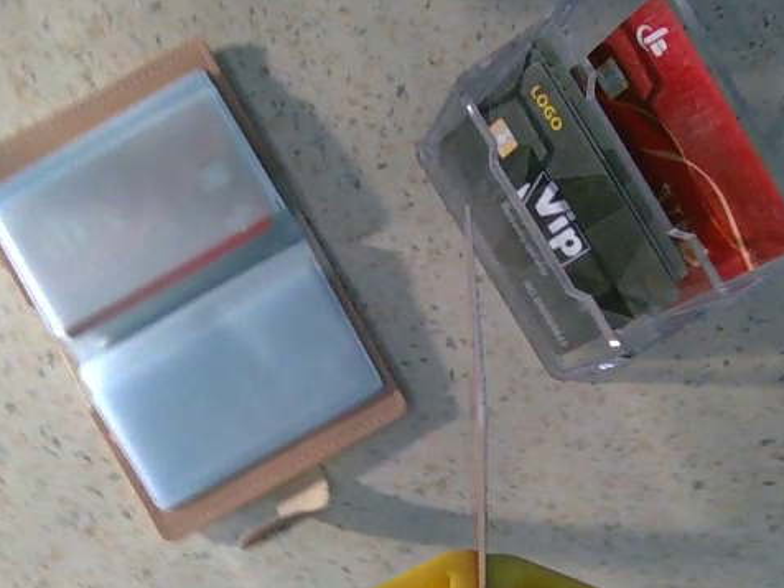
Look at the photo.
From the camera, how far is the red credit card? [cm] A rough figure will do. 20cm
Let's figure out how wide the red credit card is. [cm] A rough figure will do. 3cm
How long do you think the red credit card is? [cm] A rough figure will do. 8cm
